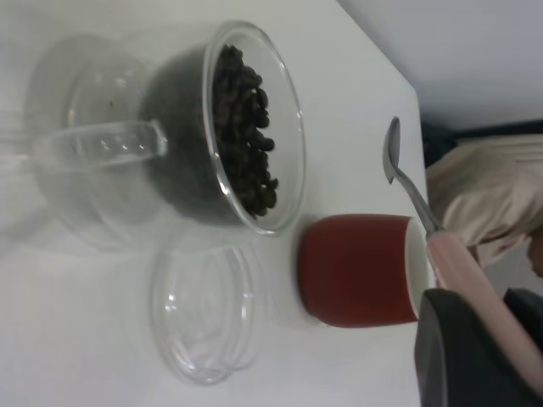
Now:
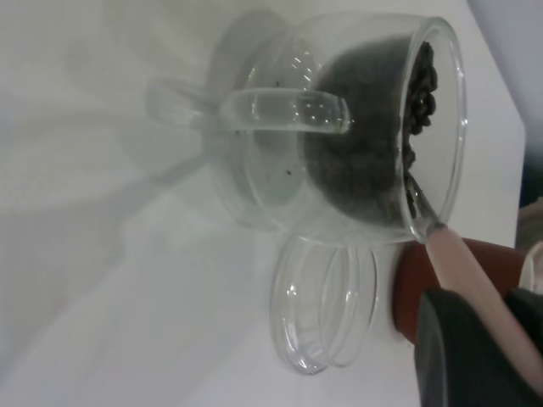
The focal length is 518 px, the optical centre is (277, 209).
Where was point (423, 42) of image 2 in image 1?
[225, 48]
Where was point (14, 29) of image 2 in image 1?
out of view
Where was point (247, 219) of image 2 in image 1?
[107, 245]
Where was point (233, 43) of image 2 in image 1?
[50, 74]
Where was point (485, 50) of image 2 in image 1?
[357, 27]
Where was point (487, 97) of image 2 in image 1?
[368, 72]
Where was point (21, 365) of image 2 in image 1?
out of view
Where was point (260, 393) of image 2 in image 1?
out of view
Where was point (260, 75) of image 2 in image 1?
[90, 99]
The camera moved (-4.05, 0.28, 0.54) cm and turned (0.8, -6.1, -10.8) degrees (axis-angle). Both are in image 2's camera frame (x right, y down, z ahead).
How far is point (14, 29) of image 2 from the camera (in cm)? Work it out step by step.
Same point in image 1: out of view, so can't triangulate
Depth ~ 14.5 cm
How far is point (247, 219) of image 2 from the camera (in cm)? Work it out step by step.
Same point in image 1: (107, 245)
Lens distortion: small
Without the rotation = (107, 245) rotated by (-0.8, 6.1, 10.8) degrees = (162, 225)
Parallax in x = 162 - 247 = -85 px
Pixels from centre = 162 - 277 = -115 px
Depth = (focal length * move right - pixels from centre * move ahead) / parallax = (518 * (-4.05) - (-115) * 0.54) / (-85) = (-2097.9 - (-62.1)) / (-85) = -2035.8 / (-85) = 24.0 cm
